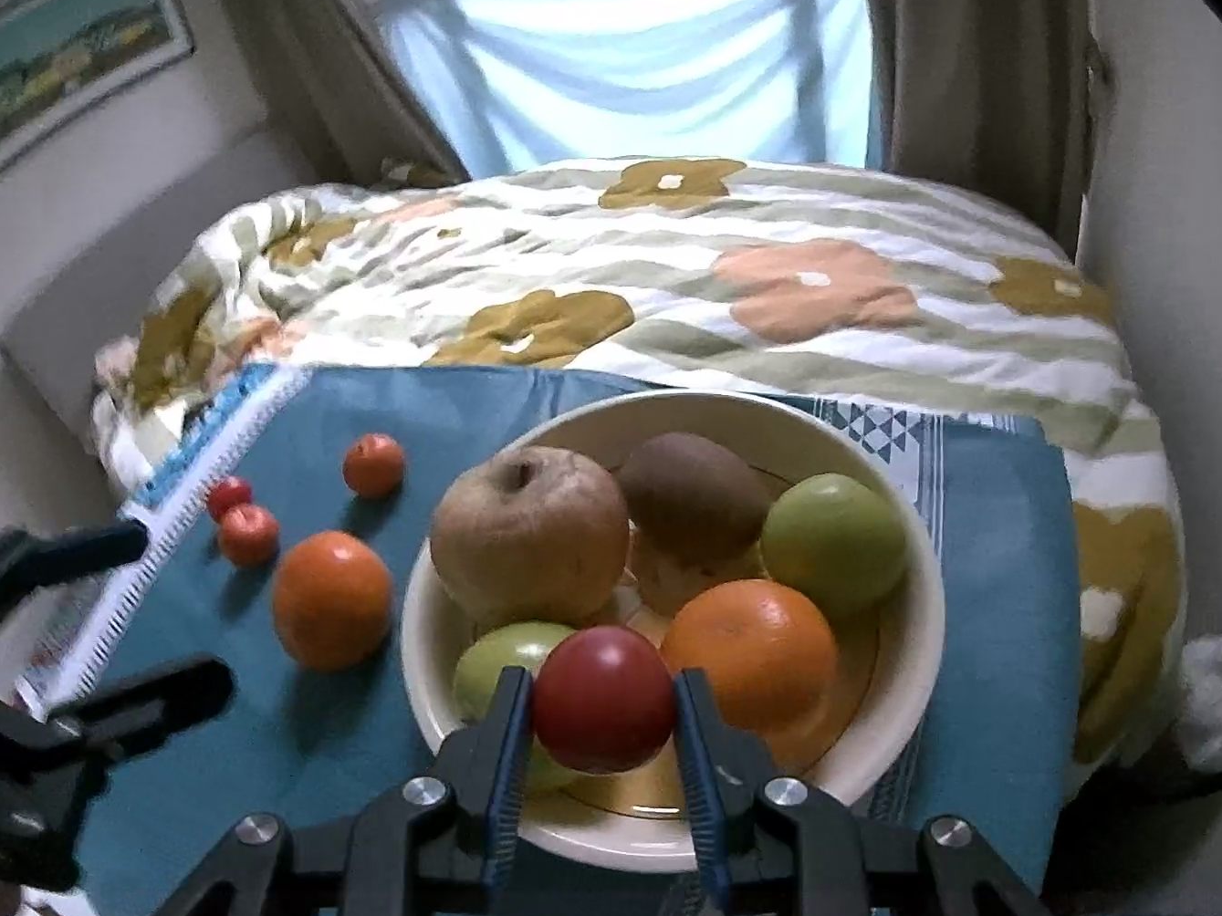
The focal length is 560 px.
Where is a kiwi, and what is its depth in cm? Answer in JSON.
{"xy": [695, 499], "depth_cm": 20.8}
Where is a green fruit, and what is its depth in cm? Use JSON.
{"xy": [832, 540], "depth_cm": 17.2}
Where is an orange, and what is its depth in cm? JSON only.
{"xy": [330, 585], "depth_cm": 20.8}
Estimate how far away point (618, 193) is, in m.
0.959
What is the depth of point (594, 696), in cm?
10.6
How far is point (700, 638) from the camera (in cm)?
16.3
